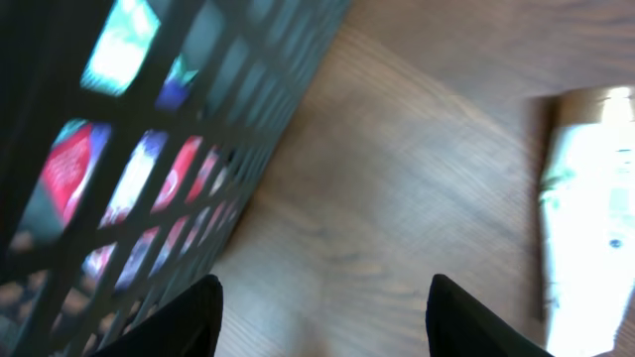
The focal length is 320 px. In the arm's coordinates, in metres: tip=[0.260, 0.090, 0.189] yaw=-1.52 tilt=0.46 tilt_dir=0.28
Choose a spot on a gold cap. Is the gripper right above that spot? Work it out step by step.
Gold cap: at (593, 105)
Spot straight below the gripper: (342, 213)
Gap right in the picture ≈ 0.176 m
Gap up in the picture ≈ 0.084 m
Picture right, in the arm's axes = (cos(yaw), sin(yaw)) = (cos(-1.52), sin(-1.52)) = (0.051, -0.999)
Picture up, in the arm's axes = (-sin(yaw), cos(yaw)) = (0.999, 0.051)
Move = gap right × picture right + gap up × picture up = 0.176 × (0.051, -0.999) + 0.084 × (0.999, 0.051) = (0.093, -0.172) m
New position = tip + move = (0.260, 0.090) + (0.093, -0.172) = (0.353, -0.082) m
Length of the move = √(0.093² + (-0.172)²) = 0.196 m
Lined up (within 0.02 m)? 0.196 ≥ 0.02, so no
